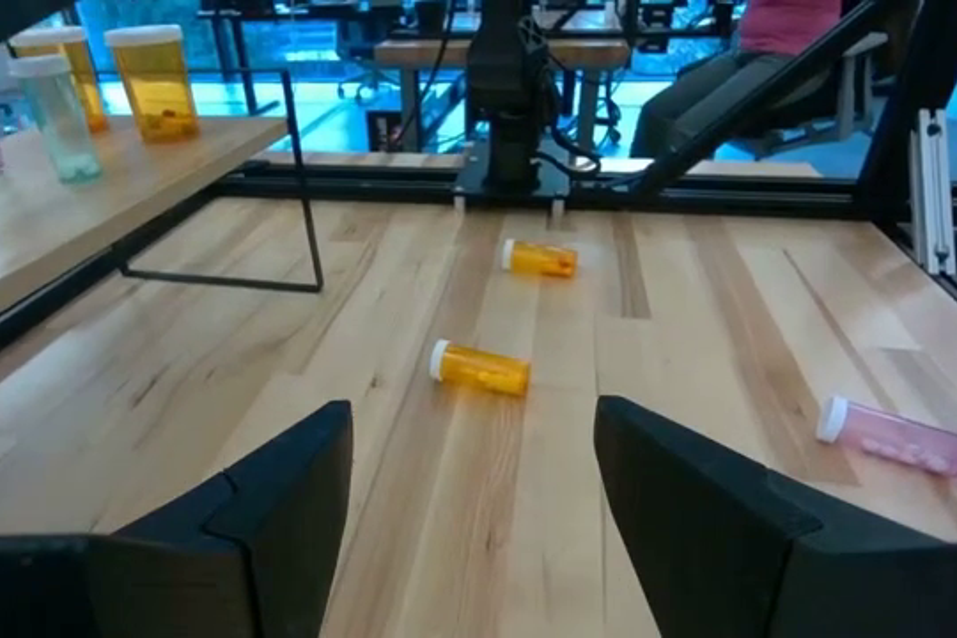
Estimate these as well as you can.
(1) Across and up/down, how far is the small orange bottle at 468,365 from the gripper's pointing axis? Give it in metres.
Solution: right 0.020 metres, down 0.097 metres
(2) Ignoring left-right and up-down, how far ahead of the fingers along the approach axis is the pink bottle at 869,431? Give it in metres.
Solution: ~0.177 metres
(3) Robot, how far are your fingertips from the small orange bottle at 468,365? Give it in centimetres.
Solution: ~26.5 centimetres
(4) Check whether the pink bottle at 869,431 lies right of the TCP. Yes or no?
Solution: yes
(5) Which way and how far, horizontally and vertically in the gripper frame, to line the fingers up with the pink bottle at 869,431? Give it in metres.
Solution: right 0.236 metres, down 0.106 metres
